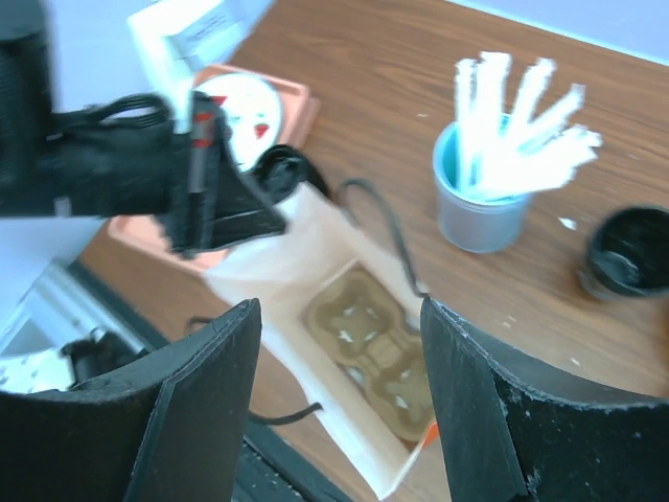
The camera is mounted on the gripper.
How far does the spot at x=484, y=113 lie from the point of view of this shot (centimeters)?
Roughly 42.0 cm.
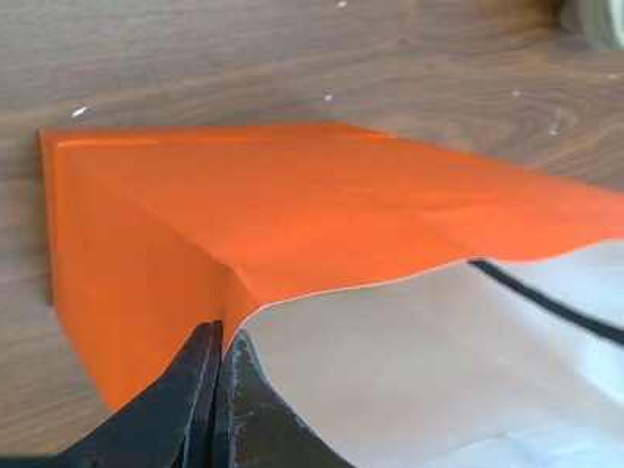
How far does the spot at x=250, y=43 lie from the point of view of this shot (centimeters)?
Roughly 39.5 cm.
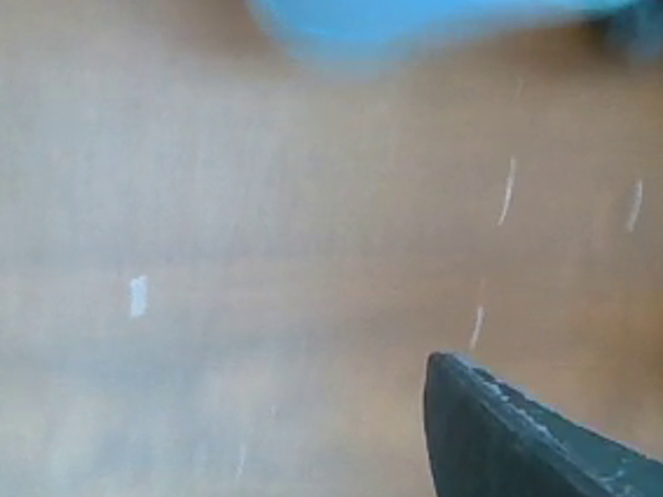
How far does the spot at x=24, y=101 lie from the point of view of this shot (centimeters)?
Roughly 35.9 cm.
